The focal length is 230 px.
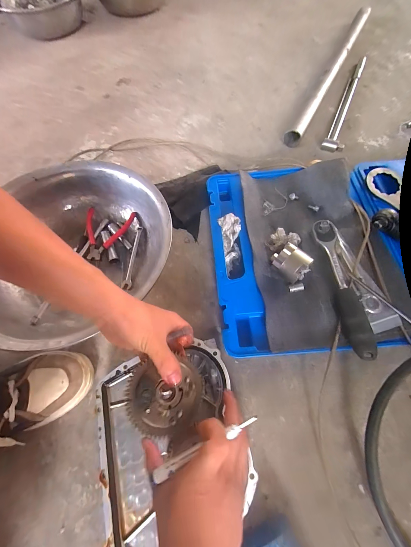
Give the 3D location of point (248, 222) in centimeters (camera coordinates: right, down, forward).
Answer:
(8.5, -10.1, 45.0)

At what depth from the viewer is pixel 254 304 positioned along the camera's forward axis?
0.398m

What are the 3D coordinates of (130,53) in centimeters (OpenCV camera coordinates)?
(-28.9, -85.6, 89.0)

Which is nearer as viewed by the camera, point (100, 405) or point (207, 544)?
point (207, 544)

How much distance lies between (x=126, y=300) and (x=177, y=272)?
224mm

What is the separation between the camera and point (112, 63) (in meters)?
0.863

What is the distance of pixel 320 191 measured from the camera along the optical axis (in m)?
0.491

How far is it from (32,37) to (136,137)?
84.6 cm

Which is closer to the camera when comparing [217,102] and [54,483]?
[54,483]

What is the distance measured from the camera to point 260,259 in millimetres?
434

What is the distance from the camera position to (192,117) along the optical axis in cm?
71.1

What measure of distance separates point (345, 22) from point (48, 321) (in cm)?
146.6

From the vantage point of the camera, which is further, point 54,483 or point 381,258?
point 381,258

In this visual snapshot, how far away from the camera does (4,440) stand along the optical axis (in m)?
0.321

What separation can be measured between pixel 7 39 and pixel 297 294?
5.142 feet

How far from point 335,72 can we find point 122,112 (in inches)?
26.99

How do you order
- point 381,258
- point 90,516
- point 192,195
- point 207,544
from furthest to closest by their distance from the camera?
point 192,195 → point 381,258 → point 90,516 → point 207,544

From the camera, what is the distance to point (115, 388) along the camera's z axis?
357 mm

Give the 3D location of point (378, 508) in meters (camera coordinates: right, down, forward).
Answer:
(0.227, 0.308, 0.301)

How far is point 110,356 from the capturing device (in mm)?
414

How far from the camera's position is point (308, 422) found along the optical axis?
356mm

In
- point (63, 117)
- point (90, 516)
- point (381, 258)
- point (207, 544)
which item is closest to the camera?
point (207, 544)

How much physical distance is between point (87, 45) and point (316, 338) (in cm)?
131.0
